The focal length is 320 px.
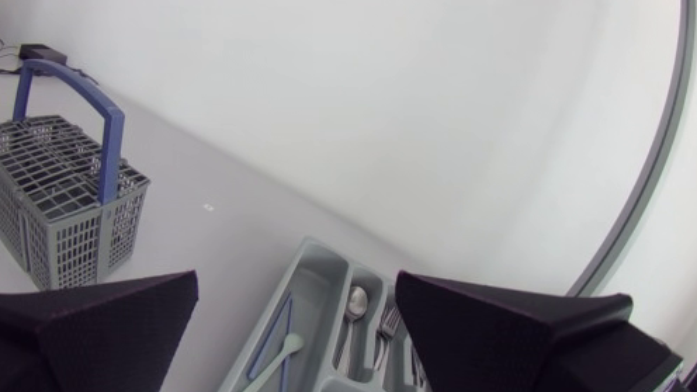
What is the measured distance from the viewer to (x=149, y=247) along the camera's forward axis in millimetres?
375

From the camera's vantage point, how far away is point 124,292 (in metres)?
0.058

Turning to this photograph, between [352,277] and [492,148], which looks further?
[492,148]

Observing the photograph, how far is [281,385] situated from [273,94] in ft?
2.157

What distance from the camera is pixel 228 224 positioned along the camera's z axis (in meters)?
0.535

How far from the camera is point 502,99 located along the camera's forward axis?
2.262ft

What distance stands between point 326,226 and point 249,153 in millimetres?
289

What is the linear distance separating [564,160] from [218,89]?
0.940 meters

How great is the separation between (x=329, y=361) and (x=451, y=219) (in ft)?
1.856

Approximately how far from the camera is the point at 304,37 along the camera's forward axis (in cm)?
70.2

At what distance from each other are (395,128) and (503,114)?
0.909 ft

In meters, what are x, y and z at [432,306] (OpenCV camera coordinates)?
(0.023, 0.029, 0.079)

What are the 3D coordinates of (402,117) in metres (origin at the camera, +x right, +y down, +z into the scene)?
(0.131, -0.185, 0.736)

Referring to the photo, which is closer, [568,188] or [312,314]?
[312,314]

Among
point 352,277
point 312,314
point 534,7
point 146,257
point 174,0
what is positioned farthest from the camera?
point 174,0

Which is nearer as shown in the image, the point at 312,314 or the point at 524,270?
the point at 312,314

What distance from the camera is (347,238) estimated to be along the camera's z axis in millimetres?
726

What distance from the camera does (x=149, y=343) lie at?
6.5 centimetres

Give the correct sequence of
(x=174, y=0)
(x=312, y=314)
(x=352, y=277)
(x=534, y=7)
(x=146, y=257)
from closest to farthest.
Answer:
1. (x=146, y=257)
2. (x=312, y=314)
3. (x=352, y=277)
4. (x=534, y=7)
5. (x=174, y=0)

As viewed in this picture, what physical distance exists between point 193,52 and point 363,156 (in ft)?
1.785

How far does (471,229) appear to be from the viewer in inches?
31.24

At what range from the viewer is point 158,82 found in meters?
0.773

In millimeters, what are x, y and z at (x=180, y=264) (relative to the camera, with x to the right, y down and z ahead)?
(-227, 96, 386)
